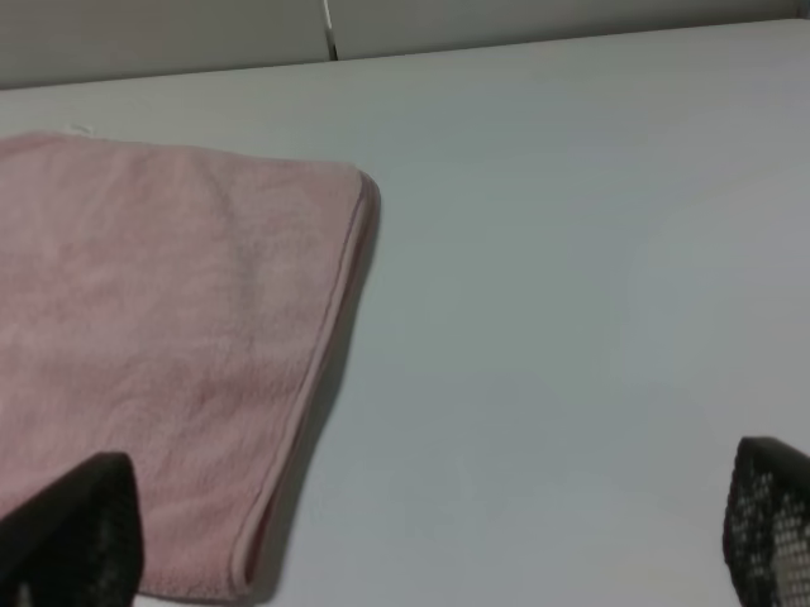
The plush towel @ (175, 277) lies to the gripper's left.
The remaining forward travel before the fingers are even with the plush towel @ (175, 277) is 0.371 m.
